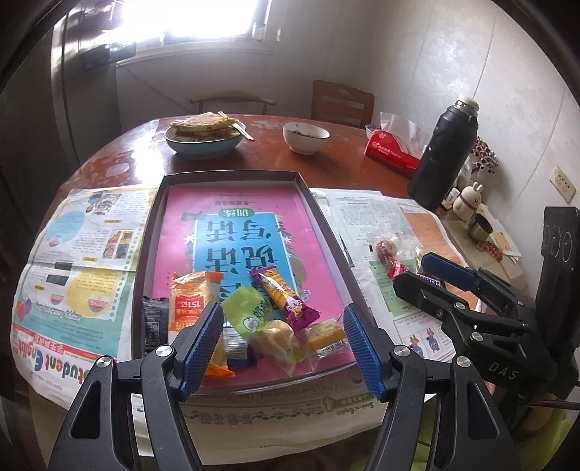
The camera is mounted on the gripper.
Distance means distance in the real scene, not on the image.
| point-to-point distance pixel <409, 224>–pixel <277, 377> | 0.373 m |
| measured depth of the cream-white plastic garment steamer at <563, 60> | cream-white plastic garment steamer not found |
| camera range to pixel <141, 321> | 0.176 m |
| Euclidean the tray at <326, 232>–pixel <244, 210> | 0.124 m |
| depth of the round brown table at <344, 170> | 0.500 m |
